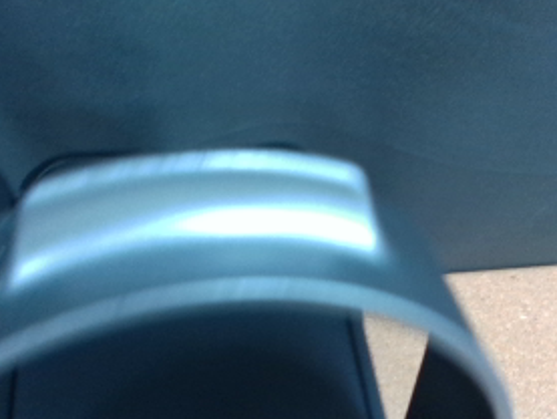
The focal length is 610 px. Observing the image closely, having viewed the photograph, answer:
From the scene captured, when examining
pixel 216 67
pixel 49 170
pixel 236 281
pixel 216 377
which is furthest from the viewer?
pixel 216 67

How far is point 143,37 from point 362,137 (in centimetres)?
16.7

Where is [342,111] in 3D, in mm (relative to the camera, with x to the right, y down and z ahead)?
(42, -63, 398)

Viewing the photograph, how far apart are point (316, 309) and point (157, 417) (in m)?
0.06

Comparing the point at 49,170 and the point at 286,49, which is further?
the point at 286,49

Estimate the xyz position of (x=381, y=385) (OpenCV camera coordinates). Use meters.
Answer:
(0.086, 0.148, 0.518)

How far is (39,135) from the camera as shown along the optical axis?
1.242ft

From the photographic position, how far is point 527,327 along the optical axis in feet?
1.85

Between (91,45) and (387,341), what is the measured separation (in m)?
0.36

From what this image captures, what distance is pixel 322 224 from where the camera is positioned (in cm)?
9.2

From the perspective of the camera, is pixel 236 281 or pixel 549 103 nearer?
pixel 236 281

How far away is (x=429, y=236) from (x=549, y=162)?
0.425 ft

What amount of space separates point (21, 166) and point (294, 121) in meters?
0.18

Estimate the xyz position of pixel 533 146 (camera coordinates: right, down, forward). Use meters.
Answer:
(0.164, -0.041, 0.399)

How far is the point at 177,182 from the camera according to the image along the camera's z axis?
8.9 cm

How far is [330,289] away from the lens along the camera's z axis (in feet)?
0.29

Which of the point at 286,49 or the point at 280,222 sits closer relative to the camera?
the point at 280,222

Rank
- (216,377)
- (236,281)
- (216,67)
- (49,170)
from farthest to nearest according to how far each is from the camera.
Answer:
(216,67), (49,170), (216,377), (236,281)

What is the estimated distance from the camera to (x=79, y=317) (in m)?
0.08

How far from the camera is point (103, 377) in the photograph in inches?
7.67

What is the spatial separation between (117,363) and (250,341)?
0.142 ft

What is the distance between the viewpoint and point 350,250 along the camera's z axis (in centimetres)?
9.3

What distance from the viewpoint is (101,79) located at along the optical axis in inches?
13.12
